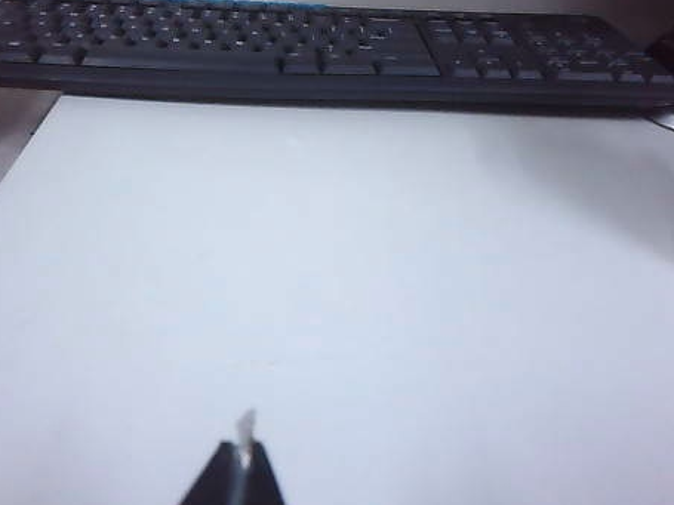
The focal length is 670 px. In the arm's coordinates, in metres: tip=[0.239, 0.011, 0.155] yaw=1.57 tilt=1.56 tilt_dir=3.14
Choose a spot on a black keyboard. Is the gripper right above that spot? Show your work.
Black keyboard: pixel (298, 46)
Spot straight below the gripper: below the image
Error right in the image ~ 0.003 m
Error up in the image ~ 0.342 m
Image right, in the arm's axes = (cos(yaw), sin(yaw)) = (cos(1.57), sin(1.57)) = (0.001, 1.000)
Image up, in the arm's axes = (-sin(yaw), cos(yaw)) = (-1.000, 0.001)
Move = error right * image right + error up * image up = 0.003 * (0.001, 1.000) + 0.342 * (-1.000, 0.001) = (-0.342, 0.003) m
New position = tip + move = (0.239, 0.011) + (-0.342, 0.003) = (-0.103, 0.014) m
Distance to move = sqrt((-0.342)**2 + 0.003**2) = 0.342 m
Lined up (within 0.02 m)? 0.342 >= 0.02, so no
